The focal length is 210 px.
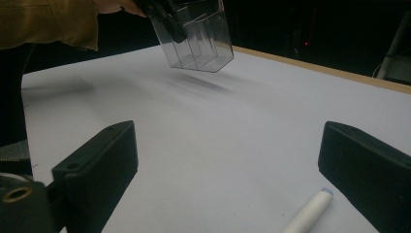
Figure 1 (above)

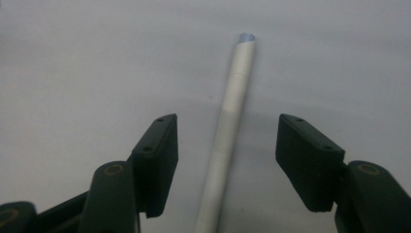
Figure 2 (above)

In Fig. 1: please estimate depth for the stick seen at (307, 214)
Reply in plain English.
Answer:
Depth: 16.7 cm.
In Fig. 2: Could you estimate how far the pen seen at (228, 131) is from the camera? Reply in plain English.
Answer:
Around 13.7 cm.
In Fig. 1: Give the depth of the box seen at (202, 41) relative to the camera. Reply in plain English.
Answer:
Roughly 35.7 cm from the viewpoint.
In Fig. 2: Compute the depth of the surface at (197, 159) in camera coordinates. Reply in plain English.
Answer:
Roughly 14.1 cm.
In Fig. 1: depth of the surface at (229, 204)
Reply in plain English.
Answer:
It's roughly 19.1 cm from the lens.
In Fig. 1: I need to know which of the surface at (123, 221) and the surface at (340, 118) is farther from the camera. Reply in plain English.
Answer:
the surface at (340, 118)
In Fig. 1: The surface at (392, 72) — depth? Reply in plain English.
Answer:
About 141.3 cm.
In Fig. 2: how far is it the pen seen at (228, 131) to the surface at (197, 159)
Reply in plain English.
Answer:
I get 2.8 cm.
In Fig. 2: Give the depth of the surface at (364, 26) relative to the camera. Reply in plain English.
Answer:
I'd estimate 14.5 cm.
